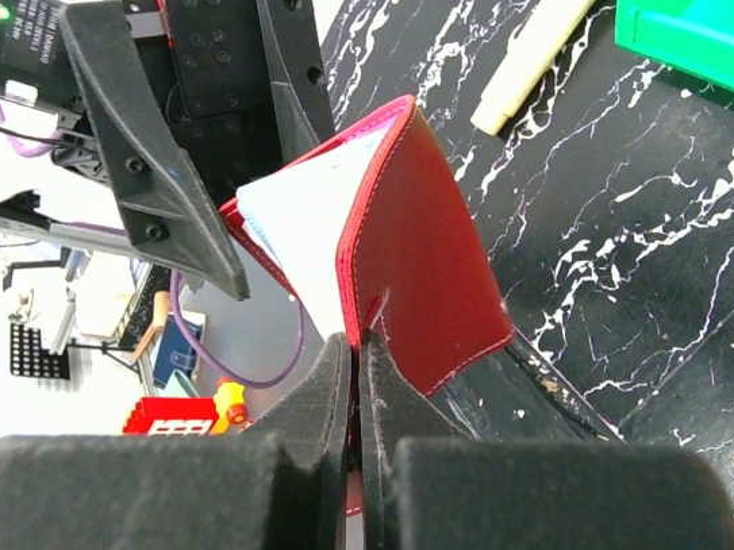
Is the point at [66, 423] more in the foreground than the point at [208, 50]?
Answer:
No
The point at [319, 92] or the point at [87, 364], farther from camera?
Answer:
Out of the point at [319, 92] and the point at [87, 364], the one further from the camera is the point at [87, 364].
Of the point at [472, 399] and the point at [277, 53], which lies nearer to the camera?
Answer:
Measured from the camera, the closer of the point at [472, 399] and the point at [277, 53] is the point at [277, 53].
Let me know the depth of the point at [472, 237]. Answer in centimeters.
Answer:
The distance between the camera and the point at [472, 237] comes out to 19.2 centimeters.
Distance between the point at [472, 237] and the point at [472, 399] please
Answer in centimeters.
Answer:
The real-world distance between the point at [472, 237] and the point at [472, 399] is approximately 26.8 centimeters.
